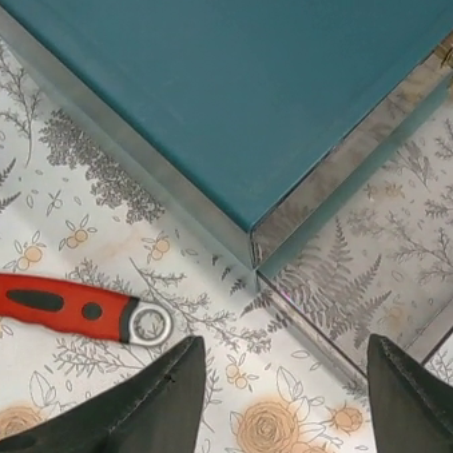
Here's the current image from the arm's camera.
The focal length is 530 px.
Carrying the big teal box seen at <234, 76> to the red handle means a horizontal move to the left in the frame.
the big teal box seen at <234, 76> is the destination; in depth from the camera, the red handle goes closer
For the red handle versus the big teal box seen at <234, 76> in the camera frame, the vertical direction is down.
